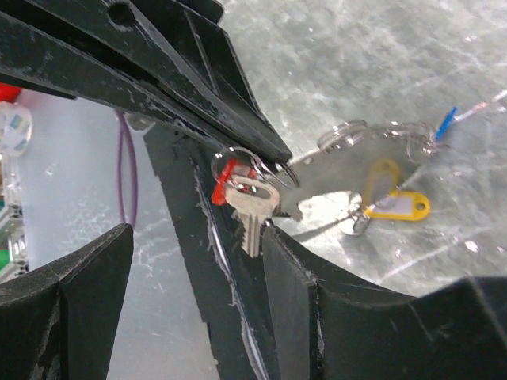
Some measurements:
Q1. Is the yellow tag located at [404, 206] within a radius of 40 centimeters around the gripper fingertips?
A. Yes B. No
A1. A.

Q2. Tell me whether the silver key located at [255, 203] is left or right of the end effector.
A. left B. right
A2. B.

